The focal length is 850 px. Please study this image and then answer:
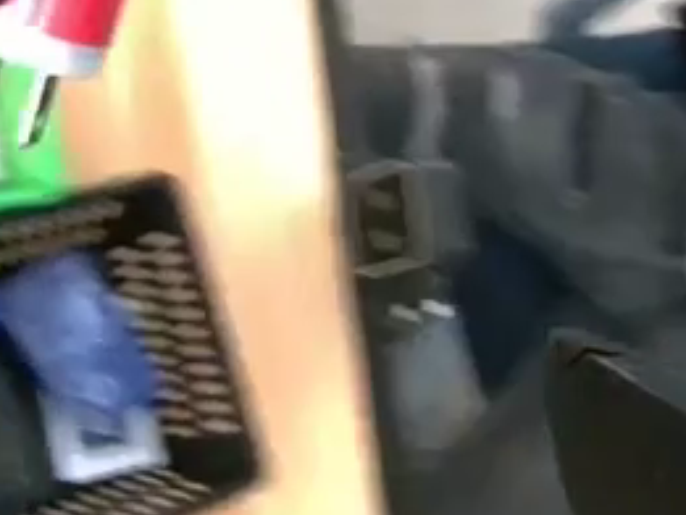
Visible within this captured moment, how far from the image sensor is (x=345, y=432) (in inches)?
14.71

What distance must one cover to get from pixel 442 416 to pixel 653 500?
1.044ft

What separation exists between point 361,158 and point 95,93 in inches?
5.16

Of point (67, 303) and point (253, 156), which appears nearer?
point (67, 303)

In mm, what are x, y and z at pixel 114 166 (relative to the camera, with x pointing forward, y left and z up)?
(336, 93, 37)

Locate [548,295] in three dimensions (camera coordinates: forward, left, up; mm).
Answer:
(777, -171, -31)

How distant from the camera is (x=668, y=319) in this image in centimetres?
83.2

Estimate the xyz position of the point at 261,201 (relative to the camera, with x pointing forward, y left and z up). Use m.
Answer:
(0.372, 0.037, 0.025)

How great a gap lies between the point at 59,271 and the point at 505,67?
0.595m

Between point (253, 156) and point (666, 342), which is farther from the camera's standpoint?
point (666, 342)

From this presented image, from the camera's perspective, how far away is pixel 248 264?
36.2 centimetres

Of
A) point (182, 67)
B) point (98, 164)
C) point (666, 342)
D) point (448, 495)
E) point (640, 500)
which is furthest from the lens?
point (666, 342)

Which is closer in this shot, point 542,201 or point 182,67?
point 182,67

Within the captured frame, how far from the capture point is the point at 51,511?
0.282 m

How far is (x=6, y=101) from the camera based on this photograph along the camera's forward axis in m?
0.282

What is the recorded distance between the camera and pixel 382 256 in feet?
1.208

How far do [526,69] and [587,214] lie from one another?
5.51 inches

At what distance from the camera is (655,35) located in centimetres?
100.7

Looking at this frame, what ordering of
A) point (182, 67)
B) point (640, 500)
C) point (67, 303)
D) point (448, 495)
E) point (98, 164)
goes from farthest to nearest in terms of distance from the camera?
point (448, 495), point (182, 67), point (98, 164), point (67, 303), point (640, 500)

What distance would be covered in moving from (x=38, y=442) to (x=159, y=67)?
0.538 ft

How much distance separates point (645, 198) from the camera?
834 millimetres

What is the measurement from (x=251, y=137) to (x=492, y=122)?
16.61 inches

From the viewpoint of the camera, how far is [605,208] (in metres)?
0.810
